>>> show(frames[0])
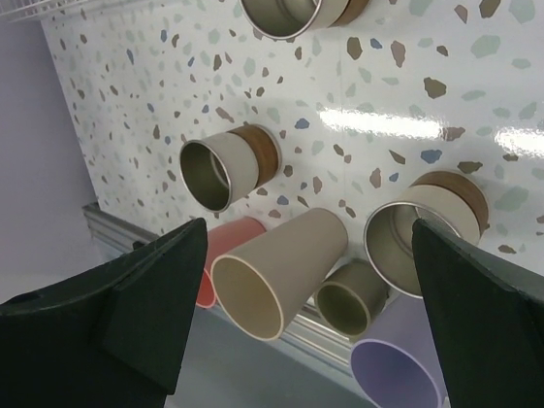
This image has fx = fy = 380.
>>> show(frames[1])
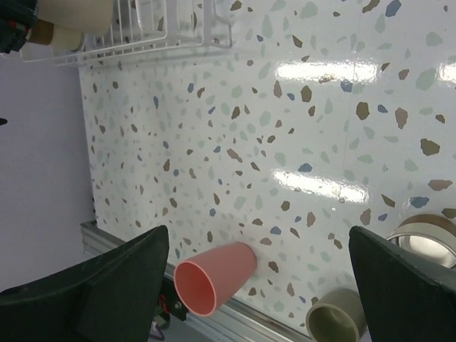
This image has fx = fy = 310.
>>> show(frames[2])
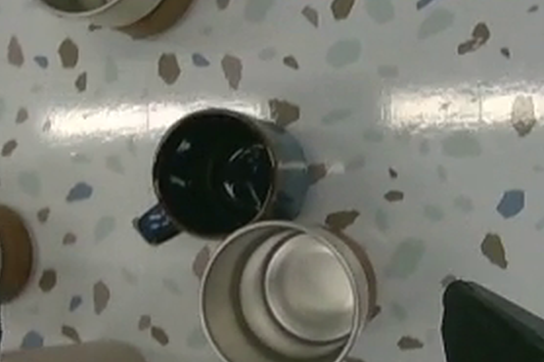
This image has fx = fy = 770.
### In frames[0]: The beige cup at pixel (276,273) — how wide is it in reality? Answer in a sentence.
Measured across, the beige cup at pixel (276,273) comes to 7.4 cm.

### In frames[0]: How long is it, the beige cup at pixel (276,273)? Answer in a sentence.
The true length of the beige cup at pixel (276,273), not its pixel size, is 13.8 cm.

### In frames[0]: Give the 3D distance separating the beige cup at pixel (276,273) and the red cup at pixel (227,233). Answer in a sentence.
Measured in 3D, the distance from the beige cup at pixel (276,273) to the red cup at pixel (227,233) is 15.3 cm.

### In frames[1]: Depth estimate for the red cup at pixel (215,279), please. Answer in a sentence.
The red cup at pixel (215,279) sits 39.1 cm from the camera.

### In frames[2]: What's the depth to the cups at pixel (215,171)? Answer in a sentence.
The estimated depth of the cups at pixel (215,171) from the camera is 40.3 cm.

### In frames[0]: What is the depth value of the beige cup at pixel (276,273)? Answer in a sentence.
The depth of the beige cup at pixel (276,273) is 31.5 cm.

